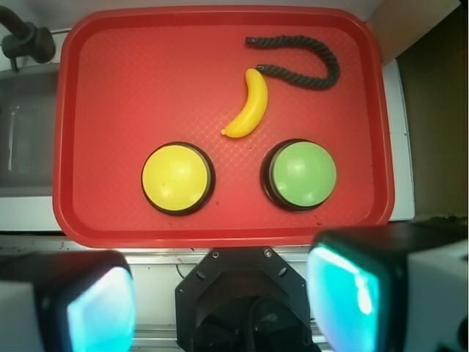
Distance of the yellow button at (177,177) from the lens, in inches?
10.6
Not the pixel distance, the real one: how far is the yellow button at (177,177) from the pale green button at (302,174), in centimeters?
14.0
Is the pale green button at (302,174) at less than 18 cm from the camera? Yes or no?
No.
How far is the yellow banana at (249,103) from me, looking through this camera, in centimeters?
28.9
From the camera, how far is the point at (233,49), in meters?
0.314
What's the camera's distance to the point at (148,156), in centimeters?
30.1
